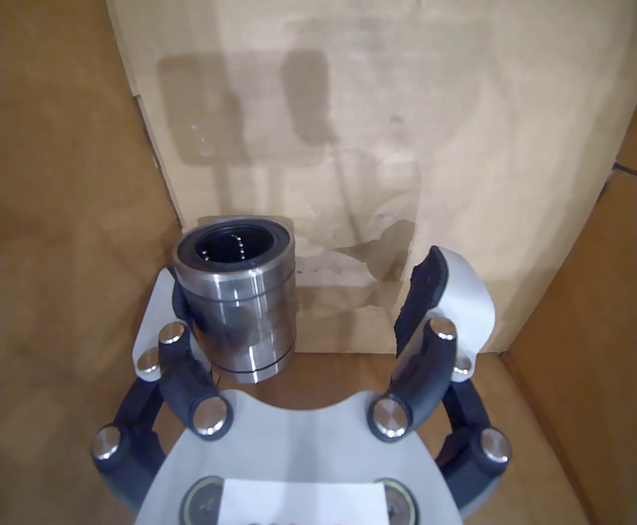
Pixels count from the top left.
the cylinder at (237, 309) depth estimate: 4 inches.
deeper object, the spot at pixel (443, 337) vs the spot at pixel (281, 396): The spot at pixel (281, 396).
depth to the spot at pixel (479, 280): 3 inches.
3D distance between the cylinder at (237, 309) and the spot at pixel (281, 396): 4 inches.
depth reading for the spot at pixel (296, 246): 5 inches.
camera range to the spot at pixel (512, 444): 5 inches.
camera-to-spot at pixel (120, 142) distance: 3 inches.
